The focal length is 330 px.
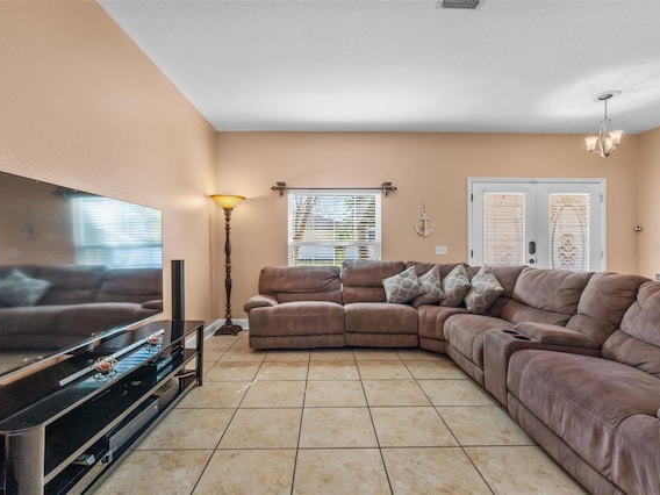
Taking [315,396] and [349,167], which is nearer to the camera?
[315,396]

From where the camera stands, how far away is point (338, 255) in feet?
15.3

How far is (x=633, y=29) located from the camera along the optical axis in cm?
246

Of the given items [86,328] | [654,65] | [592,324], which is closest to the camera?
[86,328]

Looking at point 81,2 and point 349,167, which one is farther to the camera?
point 349,167

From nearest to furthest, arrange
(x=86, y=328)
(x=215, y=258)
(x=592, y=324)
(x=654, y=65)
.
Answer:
1. (x=86, y=328)
2. (x=592, y=324)
3. (x=654, y=65)
4. (x=215, y=258)

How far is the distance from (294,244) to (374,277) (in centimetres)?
123

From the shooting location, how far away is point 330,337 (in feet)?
11.8

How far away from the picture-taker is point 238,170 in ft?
14.9

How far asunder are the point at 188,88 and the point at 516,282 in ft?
12.7

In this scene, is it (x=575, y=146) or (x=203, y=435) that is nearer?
(x=203, y=435)

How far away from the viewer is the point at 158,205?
290 centimetres

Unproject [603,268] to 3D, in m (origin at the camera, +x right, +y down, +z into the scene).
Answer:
(3.89, 0.30, 4.72)

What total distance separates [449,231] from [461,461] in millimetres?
3359

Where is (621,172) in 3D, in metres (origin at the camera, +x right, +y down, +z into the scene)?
(4.14, -1.07, 4.73)

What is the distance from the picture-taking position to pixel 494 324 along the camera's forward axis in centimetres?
288

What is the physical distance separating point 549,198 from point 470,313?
2502 millimetres

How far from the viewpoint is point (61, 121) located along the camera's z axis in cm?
181

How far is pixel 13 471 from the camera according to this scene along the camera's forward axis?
1117 mm

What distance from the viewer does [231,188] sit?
454cm

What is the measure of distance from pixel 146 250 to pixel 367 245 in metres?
2.97

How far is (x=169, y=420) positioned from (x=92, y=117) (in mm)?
2031

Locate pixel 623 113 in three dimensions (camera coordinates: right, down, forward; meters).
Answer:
(3.52, -1.61, 3.99)
